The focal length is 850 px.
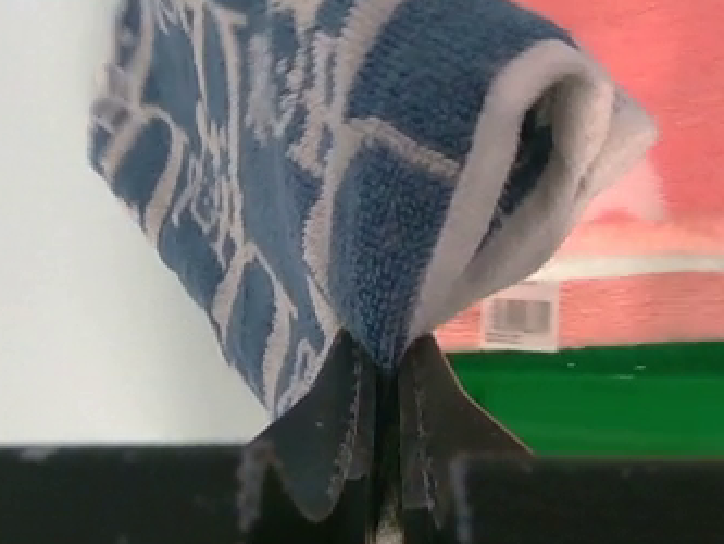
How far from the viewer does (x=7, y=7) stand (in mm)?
352

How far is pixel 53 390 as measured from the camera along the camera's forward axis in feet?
1.519

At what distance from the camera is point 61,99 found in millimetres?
371

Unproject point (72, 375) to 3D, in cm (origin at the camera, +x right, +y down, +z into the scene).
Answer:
(-15.4, 5.3, 45.5)

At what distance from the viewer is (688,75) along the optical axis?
0.260 meters

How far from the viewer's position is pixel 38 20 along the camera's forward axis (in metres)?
0.353

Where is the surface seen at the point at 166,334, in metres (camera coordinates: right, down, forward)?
(-0.100, 0.030, 0.434)

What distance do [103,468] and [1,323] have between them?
431 millimetres

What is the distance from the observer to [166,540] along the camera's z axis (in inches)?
1.86

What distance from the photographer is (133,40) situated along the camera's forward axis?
1.111 ft

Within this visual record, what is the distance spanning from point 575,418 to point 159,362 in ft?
0.718

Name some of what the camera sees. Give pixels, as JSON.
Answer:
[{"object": "folded blue-and-white patterned towel", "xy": [301, 142]}]

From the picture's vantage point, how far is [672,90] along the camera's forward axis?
263 millimetres
